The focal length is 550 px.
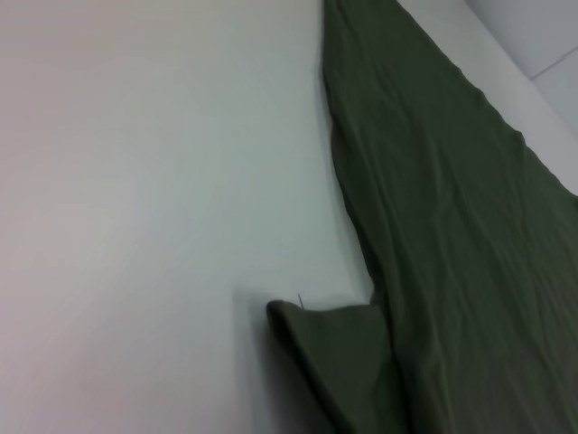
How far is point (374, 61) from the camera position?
1.479 ft

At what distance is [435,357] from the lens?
0.29m

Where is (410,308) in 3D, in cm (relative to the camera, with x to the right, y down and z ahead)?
(6.8, 4.7, 29.7)

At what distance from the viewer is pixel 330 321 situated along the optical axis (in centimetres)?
25.1

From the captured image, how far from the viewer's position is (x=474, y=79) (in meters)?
0.68

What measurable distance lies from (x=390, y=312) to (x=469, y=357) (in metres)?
0.08

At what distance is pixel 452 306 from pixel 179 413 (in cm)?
21.7

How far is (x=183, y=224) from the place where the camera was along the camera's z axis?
21.8 centimetres

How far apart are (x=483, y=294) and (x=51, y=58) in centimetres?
31.4

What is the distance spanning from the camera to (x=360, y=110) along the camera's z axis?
1.270 ft

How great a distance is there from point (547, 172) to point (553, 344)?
351 millimetres

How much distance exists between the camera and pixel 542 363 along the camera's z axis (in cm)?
40.7

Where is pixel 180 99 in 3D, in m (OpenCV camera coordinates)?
(-0.047, -0.056, 0.254)

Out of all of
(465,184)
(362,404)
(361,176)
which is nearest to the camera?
(362,404)

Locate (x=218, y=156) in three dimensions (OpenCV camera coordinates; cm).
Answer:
(-3.0, -2.9, 25.4)

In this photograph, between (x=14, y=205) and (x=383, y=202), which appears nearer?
(x=14, y=205)

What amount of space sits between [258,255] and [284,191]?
0.05 m

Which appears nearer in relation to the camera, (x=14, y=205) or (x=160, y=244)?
(x=14, y=205)

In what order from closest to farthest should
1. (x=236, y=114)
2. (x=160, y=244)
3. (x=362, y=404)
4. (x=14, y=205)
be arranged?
(x=14, y=205)
(x=160, y=244)
(x=362, y=404)
(x=236, y=114)

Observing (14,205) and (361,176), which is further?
(361,176)

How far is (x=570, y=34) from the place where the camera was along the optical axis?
900 mm

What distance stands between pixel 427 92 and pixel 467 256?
0.18 metres

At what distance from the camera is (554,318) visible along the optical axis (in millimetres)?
475
